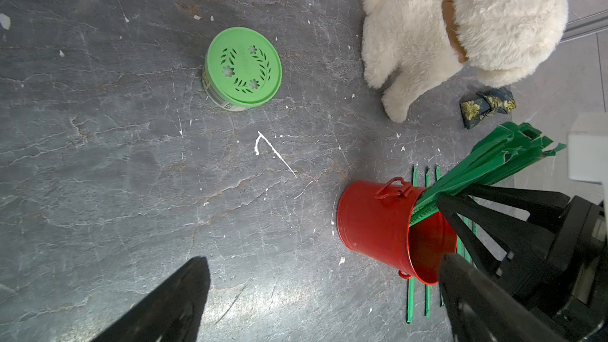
**Which direction, right or left, would you tug the fluffy white plush dog to get it farther from the middle of the image?**
right

**If the image is given a quarter turn counterclockwise, would the fluffy white plush dog end up below or above the green-lidded jar?**
above

